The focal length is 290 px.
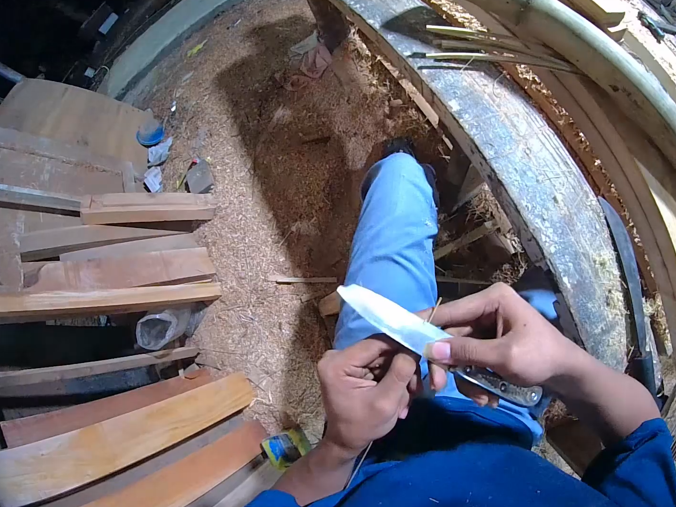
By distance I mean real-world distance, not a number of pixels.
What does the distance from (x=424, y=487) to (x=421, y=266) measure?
0.296 m

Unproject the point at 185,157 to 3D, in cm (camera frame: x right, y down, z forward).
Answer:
(-77.3, -47.8, 126.2)

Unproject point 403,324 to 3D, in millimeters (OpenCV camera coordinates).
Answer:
(50, 55, 218)

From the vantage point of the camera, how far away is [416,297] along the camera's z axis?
403mm

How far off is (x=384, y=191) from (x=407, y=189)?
34mm

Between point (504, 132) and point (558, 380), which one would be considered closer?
point (558, 380)

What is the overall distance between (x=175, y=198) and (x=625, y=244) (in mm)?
1294

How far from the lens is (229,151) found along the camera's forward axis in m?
1.169

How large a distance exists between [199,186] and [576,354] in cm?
127.2

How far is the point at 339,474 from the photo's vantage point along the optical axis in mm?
250

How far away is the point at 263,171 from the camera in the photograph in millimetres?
1089

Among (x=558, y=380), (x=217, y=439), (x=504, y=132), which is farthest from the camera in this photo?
(x=217, y=439)

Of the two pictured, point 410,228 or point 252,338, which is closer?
point 410,228

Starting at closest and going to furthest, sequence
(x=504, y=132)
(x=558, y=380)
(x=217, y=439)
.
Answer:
(x=558, y=380) → (x=504, y=132) → (x=217, y=439)

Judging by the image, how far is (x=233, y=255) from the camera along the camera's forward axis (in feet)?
3.375

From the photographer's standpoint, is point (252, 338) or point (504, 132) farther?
point (252, 338)

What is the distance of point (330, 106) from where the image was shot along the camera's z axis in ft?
3.511

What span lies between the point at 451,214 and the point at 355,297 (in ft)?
2.221

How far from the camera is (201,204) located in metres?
1.066

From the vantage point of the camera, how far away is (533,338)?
0.568ft

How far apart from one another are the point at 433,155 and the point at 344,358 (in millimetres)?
807

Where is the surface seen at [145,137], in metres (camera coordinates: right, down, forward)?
(-1.188, -0.698, 1.393)

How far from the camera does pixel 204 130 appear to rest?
4.146ft
